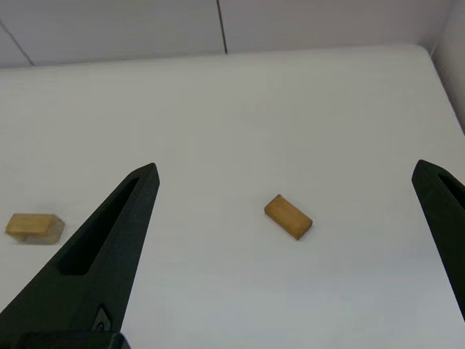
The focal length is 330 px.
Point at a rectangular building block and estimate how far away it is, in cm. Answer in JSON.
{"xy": [288, 216], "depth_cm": 43.6}
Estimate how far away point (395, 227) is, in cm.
44.3
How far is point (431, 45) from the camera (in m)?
0.602
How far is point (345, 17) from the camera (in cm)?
55.8
